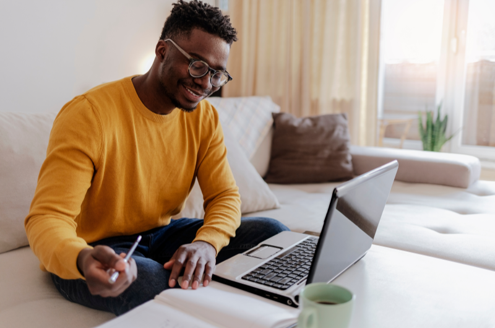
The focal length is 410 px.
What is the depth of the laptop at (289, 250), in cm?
80.7
